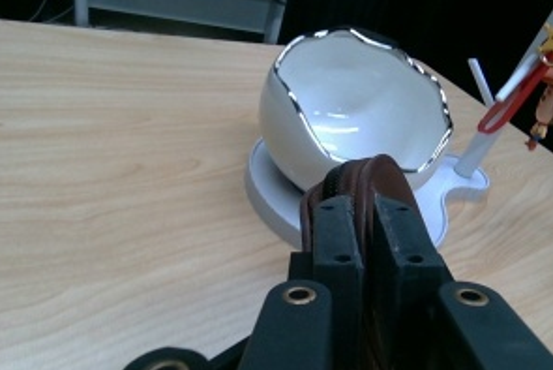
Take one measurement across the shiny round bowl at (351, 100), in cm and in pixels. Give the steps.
Real span ≈ 13.6 cm
Edges: (261, 108), (447, 108)
Span in pixels = 447 - 261 = 186 px
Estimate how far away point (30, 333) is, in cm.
18.2
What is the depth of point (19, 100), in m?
0.300
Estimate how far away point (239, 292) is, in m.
0.235
